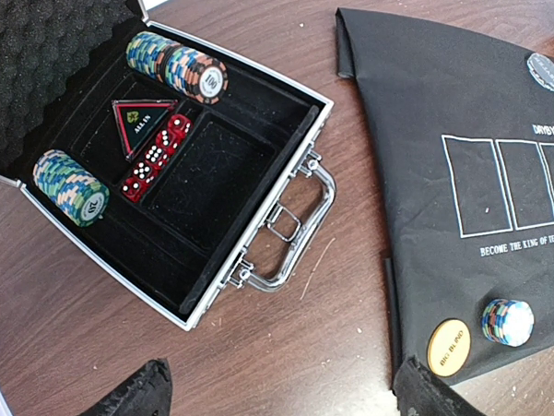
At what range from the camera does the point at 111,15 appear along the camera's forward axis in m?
0.223

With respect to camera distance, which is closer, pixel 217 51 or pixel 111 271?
pixel 111 271

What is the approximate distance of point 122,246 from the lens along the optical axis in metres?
0.227

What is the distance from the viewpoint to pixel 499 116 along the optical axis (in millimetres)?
271

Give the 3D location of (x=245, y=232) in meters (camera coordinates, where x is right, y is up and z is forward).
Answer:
(-0.021, -0.017, 0.210)

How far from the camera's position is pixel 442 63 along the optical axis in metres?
0.281

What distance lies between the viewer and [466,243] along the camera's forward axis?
237 millimetres

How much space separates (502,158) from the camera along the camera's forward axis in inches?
10.23

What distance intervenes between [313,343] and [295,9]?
0.338 m

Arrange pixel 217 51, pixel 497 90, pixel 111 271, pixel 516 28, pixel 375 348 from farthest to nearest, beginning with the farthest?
pixel 516 28 → pixel 497 90 → pixel 217 51 → pixel 375 348 → pixel 111 271

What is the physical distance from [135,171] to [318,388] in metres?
0.228

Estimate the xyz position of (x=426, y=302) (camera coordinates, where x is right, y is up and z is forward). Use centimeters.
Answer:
(11.9, -7.4, 21.9)

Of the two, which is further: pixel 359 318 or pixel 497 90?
pixel 497 90

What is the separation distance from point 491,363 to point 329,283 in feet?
0.583

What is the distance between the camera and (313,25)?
295mm

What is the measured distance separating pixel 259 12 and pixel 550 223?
0.396m

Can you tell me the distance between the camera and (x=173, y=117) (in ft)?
0.803

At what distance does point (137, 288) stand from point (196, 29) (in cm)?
26.7

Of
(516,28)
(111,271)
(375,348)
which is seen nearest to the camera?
(111,271)

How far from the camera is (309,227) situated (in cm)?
23.6

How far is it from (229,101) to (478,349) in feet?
1.032

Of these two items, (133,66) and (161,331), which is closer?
(161,331)

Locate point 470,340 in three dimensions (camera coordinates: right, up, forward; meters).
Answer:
(0.169, -0.114, 0.217)
